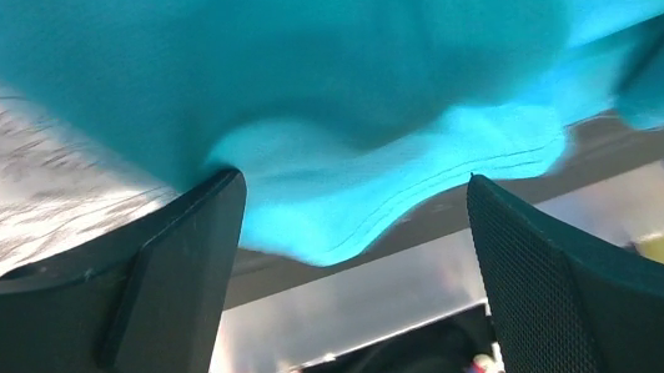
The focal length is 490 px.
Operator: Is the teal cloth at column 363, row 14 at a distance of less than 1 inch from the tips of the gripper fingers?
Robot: No
